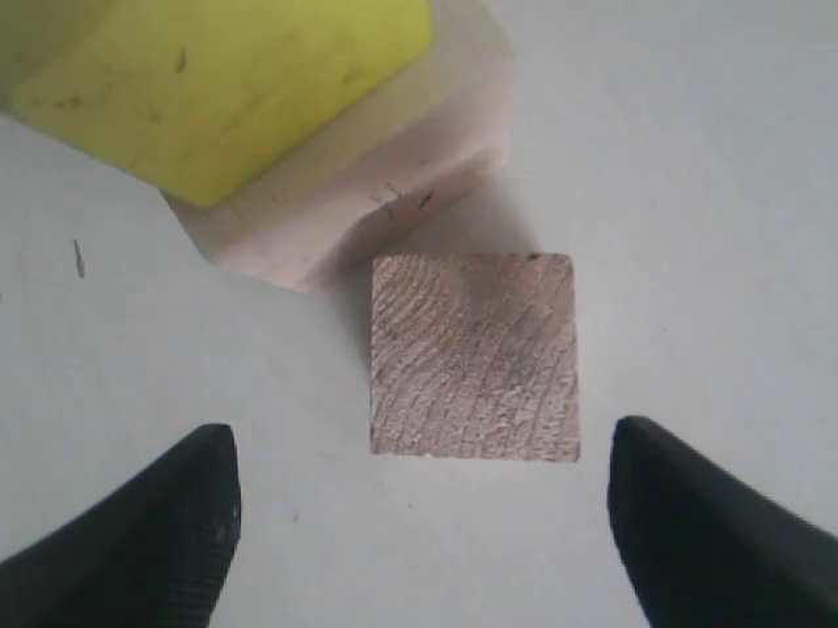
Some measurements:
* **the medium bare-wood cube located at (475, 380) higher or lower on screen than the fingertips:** higher
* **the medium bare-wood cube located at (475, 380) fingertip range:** 1.5 in
